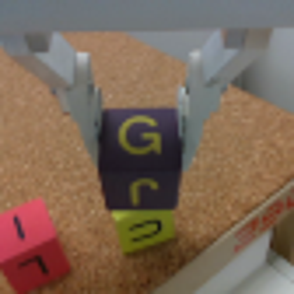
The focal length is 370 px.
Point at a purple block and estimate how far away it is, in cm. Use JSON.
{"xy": [141, 155], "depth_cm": 18.4}
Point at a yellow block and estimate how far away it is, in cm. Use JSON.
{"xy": [138, 229], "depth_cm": 22.0}
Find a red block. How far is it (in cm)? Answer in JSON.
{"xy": [33, 257], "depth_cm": 20.5}
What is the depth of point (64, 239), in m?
0.24
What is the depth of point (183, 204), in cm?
25.6
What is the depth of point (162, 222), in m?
0.22
